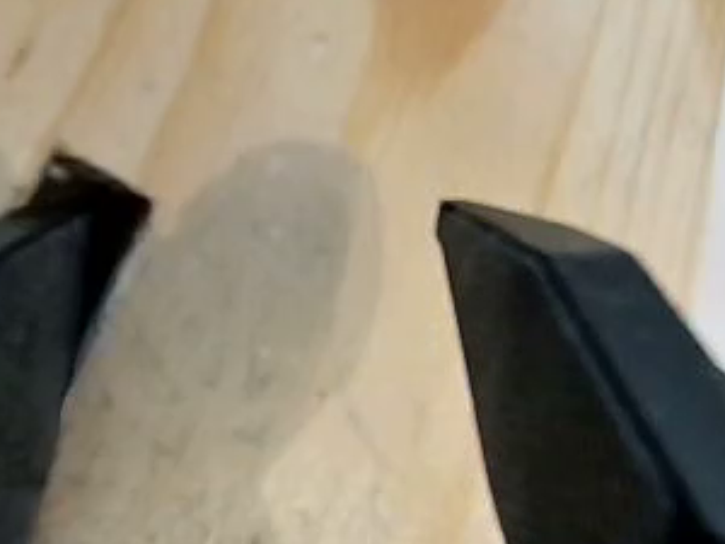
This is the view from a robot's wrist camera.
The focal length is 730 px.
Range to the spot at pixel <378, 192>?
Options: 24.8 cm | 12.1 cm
12.1 cm
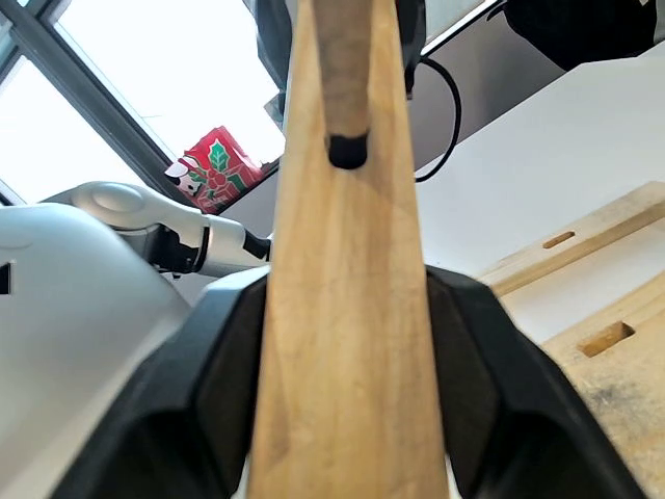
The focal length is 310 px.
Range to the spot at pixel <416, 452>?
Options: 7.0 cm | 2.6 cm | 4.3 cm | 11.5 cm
7.0 cm
